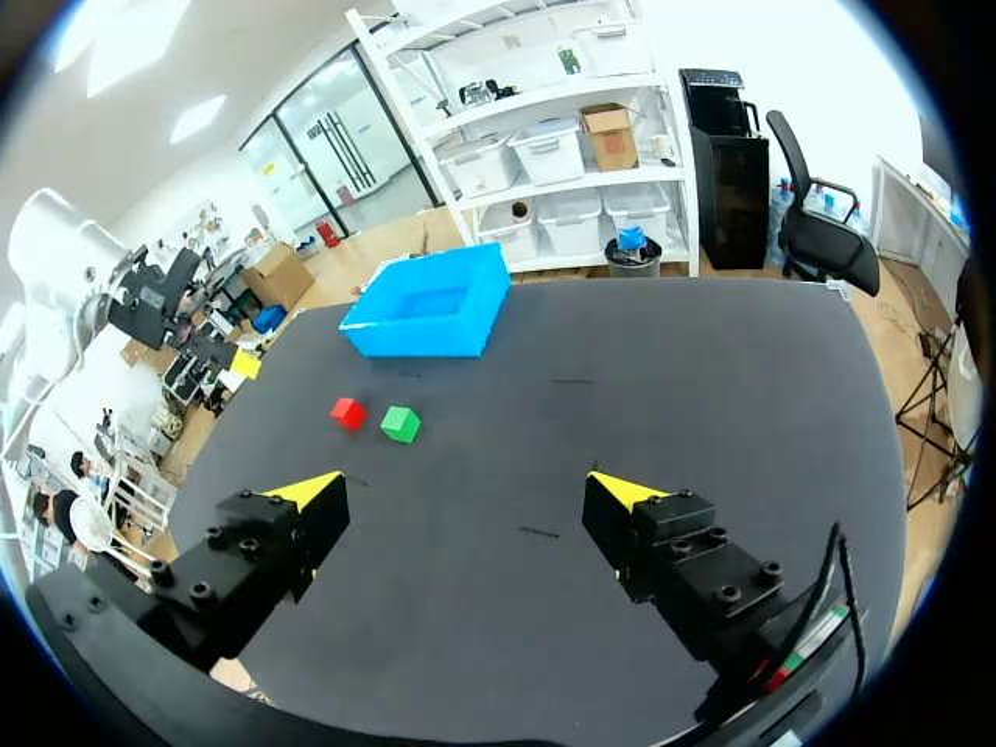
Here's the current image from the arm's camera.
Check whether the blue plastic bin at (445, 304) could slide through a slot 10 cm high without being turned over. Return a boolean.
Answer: True
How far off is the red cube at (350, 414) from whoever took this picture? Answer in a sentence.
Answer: From the look of it, the red cube at (350, 414) is 41 cm from the camera.
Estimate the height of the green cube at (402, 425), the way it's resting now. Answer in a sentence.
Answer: The green cube at (402, 425) rises 3 cm from the work surface.
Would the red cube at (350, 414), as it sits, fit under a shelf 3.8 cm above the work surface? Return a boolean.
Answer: True
